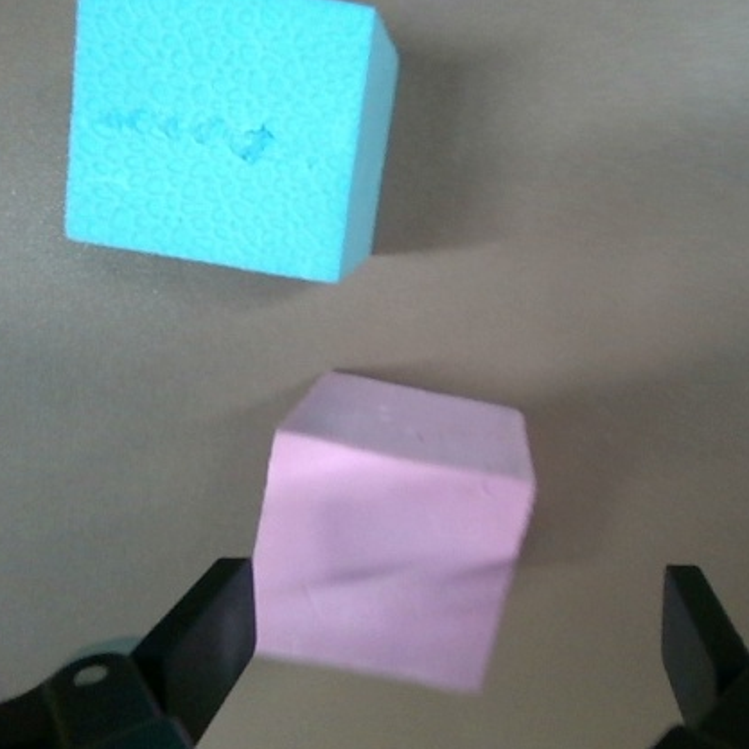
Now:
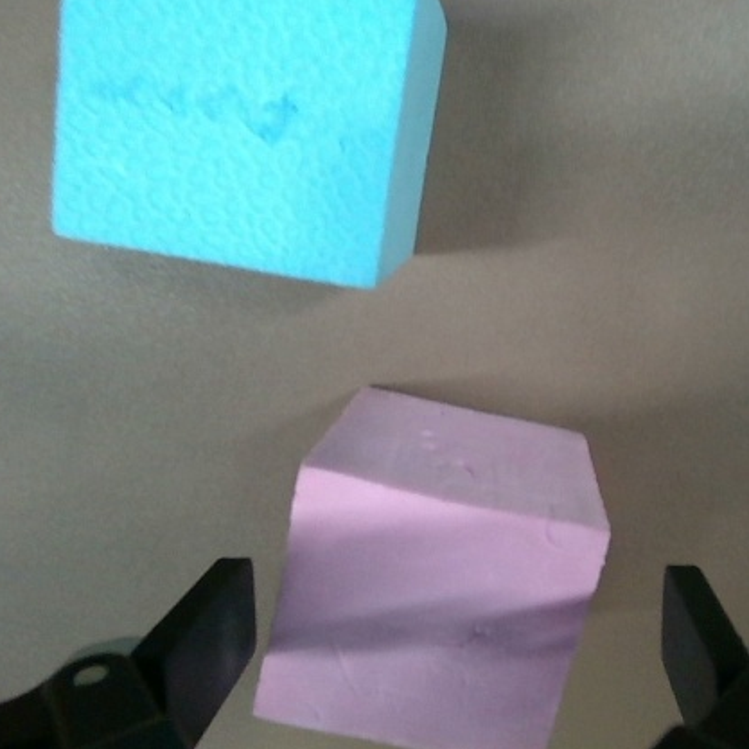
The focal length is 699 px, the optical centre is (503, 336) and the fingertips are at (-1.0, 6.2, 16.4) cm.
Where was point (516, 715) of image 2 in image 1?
[459, 640]
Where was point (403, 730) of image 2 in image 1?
[364, 653]
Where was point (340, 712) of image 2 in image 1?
[311, 640]
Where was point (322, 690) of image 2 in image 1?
[295, 622]
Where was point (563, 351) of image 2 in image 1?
[501, 338]
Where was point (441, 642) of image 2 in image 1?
[394, 578]
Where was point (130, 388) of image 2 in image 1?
[116, 375]
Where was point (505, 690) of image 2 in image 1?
[449, 619]
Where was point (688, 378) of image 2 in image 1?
[609, 360]
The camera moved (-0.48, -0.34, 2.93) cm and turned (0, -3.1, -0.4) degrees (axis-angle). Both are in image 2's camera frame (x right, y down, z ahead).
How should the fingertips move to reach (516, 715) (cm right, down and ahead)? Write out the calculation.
Same point in image 1: (459, 640)
Lens distortion: small
Corrected for the turn = (459, 640) rotated by (0, 3.1, 0.4) degrees = (495, 639)
Parallax in y = 639 - 715 = -76 px
Pixels from centre = 639 - 336 = 303 px
Depth = (focal length * move down - pixels from centre * move ahead) / parallax = (699 * (-0.34) - 303 * 2.93) / (-76) = (-237.66 - 887.79) / (-76) = -1125.45 / (-76) = 14.8 cm
Right of the camera = (x - centre x) * depth / focal length = (516 - 503) * 14.8 / 699 = 0.3 cm
Down from the camera = (y - centre y) * depth / focal length = (715 - 336) * 14.8 / 699 = 8.0 cm
From the fingertips = (right, down, depth) - fingertips = (0.3, 8.0, 14.8) - (-1.0, 6.2, 16.4) = (1.3, 1.8, -1.6) cm
Would closing now pinch that exact spot? no
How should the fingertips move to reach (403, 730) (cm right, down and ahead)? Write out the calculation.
Same point in image 1: (364, 653)
Lens distortion: small
Corrected for the turn = (364, 653) rotated by (0, 3.1, 0.4) degrees = (401, 649)
Parallax in y = 649 - 730 = -81 px
Pixels from centre = 649 - 336 = 313 px
Depth = (focal length * move down - pixels from centre * move ahead) / parallax = (699 * (-0.34) - 313 * 2.93) / (-81) = (-237.66 - 917.09) / (-81) = -1154.75 / (-81) = 14.3 cm
Right of the camera = (x - centre x) * depth / focal length = (403 - 503) * 14.3 / 699 = -2.0 cm
Down from the camera = (y - centre y) * depth / focal length = (730 - 336) * 14.3 / 699 = 8.1 cm
From the fingertips = (right, down, depth) - fingertips = (-2.0, 8.1, 14.3) - (-1.0, 6.2, 16.4) = (-1.0, 1.9, -2.1) cm
Would closing now pinch that exact spot? maybe
